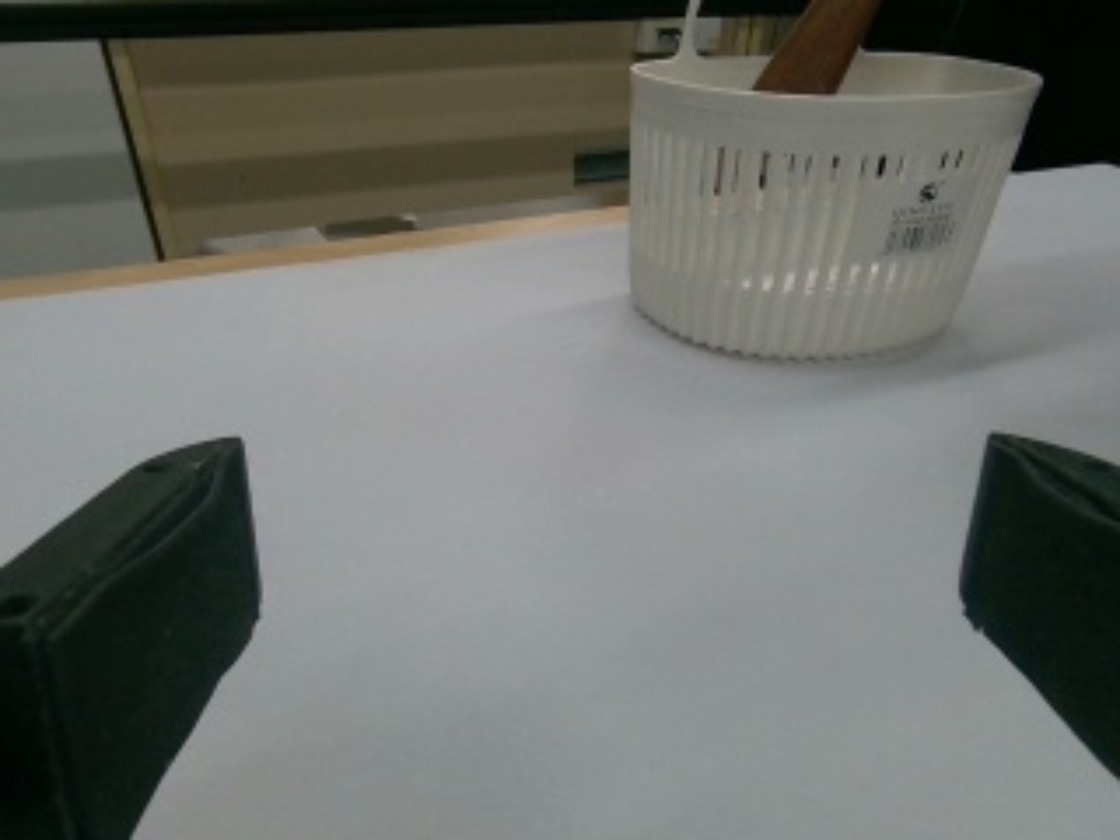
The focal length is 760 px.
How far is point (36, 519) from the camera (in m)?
0.224
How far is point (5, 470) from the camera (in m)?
0.245
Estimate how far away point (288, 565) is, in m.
0.208
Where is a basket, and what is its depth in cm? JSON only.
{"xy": [810, 201], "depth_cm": 26.9}
